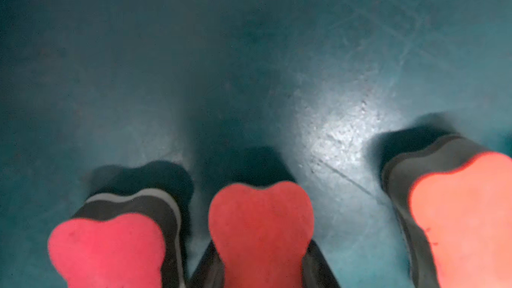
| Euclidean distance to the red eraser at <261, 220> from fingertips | 1.0 in |
